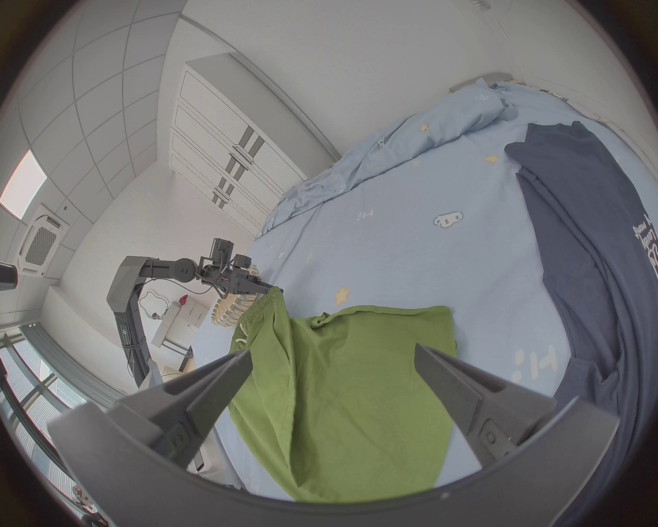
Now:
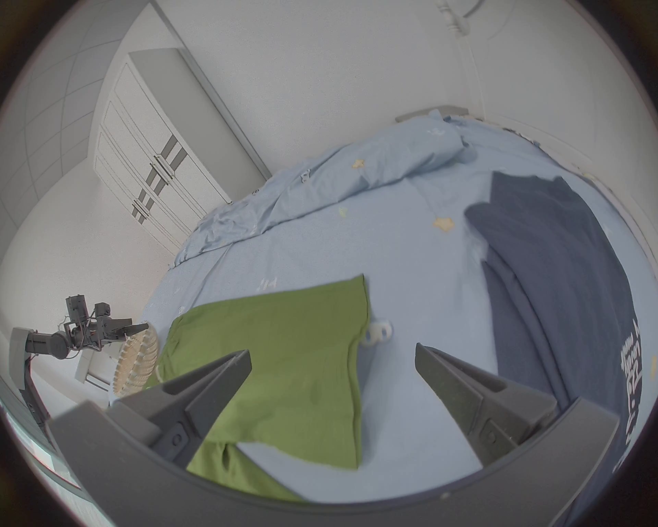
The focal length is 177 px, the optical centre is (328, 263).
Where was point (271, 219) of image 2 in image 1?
[358, 178]
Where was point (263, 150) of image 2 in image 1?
[329, 132]
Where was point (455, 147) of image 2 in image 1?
[497, 108]
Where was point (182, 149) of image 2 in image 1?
[259, 137]
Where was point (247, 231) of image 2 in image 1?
[335, 191]
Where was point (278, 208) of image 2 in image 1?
[362, 169]
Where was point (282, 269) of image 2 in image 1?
[376, 204]
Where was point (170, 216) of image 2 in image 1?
[250, 199]
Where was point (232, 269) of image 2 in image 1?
[328, 216]
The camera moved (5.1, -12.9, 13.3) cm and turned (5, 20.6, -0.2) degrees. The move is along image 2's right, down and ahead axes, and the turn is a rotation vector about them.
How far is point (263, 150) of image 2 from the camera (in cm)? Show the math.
Same point in image 1: (329, 132)
Lens distortion: too large to triangulate
Depth ≈ 131.0 cm
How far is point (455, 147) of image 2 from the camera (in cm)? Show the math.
Same point in image 1: (497, 108)
Lens distortion: too large to triangulate
Depth ≈ 30.2 cm
